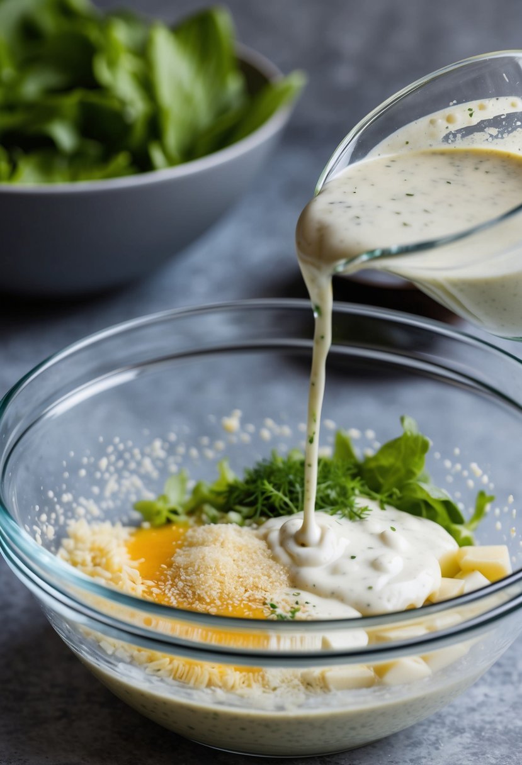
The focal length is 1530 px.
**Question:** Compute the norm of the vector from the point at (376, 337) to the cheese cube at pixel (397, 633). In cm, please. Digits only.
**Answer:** 20.3

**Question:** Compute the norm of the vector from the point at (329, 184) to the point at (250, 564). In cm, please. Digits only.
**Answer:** 14.6

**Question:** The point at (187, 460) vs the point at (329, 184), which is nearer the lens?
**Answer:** point at (329, 184)

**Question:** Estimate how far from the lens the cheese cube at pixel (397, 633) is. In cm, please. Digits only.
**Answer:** 50.8

